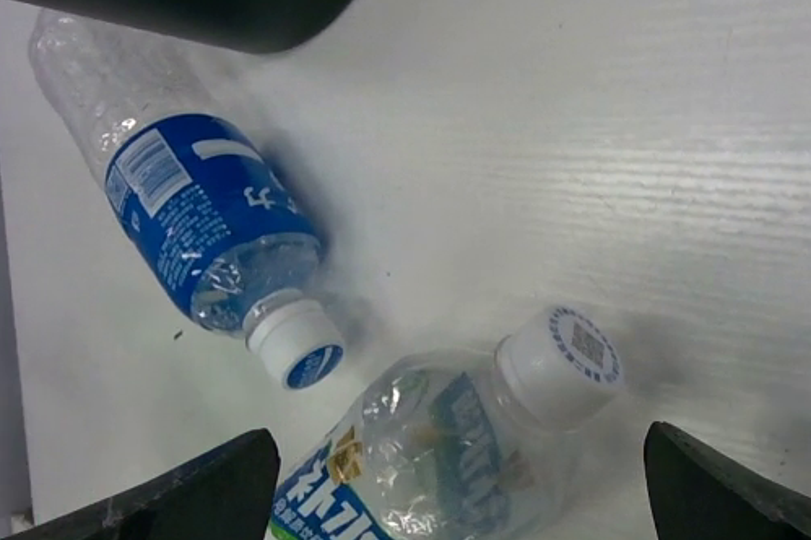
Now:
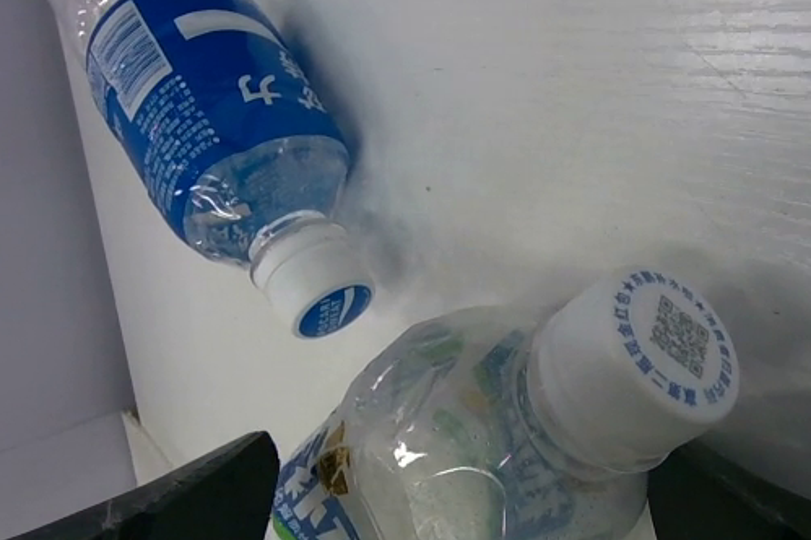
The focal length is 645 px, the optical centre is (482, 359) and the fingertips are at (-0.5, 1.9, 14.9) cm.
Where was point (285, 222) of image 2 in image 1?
[274, 297]
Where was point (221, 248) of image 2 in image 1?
[220, 318]
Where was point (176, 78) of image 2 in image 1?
[195, 187]
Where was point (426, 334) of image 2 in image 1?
[414, 362]
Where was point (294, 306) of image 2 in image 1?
[286, 361]
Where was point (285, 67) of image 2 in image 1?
[274, 182]
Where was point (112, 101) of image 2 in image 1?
[133, 202]
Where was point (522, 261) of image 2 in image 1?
[464, 322]
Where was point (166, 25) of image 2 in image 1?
[185, 148]
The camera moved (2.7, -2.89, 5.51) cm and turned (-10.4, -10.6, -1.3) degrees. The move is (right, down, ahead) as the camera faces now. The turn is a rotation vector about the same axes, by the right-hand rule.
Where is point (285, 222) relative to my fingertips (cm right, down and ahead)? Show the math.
In image 1: (274, 297)
Lens distortion: small
Without the rotation = (274, 297) rotated by (10.4, 10.6, 1.3) degrees = (398, 177)
Disparity in x = 398 - 285 = 113 px
Pixels from centre = 398 - 482 = -84 px
Depth = (focal length · move right - pixels from centre · move ahead) / disparity = (645 · 2.7 - (-84) · 5.51) / 113 = (1741.5 - (-462.84)) / 113 = 2204.34 / 113 = 19.5 cm
Right of the camera = (x - centre x) · depth / focal length = (285 - 482) · 19.5 / 645 = -6.0 cm
Down from the camera = (y - centre y) · depth / focal length = (222 - 359) · 19.5 / 645 = -4.1 cm
Offset = (right, down, depth) - fingertips = (-6.0, -4.1, 19.5) - (-0.5, 1.9, 14.9) = (-5.5, -6.0, 4.6) cm
Between the fingers? no
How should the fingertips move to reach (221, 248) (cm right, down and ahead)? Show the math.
In image 1: (220, 318)
Lens distortion: small
Without the rotation = (220, 318) rotated by (10.4, 10.6, 1.3) degrees = (348, 199)
Disparity in x = 348 - 221 = 127 px
Pixels from centre = 348 - 482 = -134 px
Depth = (focal length · move right - pixels from centre · move ahead) / disparity = (645 · 2.7 - (-134) · 5.51) / 127 = (1741.5 - (-738.34)) / 127 = 2479.84 / 127 = 19.5 cm
Right of the camera = (x - centre x) · depth / focal length = (221 - 482) · 19.5 / 645 = -7.9 cm
Down from the camera = (y - centre y) · depth / focal length = (248 - 359) · 19.5 / 645 = -3.4 cm
Offset = (right, down, depth) - fingertips = (-7.9, -3.4, 19.5) - (-0.5, 1.9, 14.9) = (-7.4, -5.3, 4.6) cm
Between the fingers? no
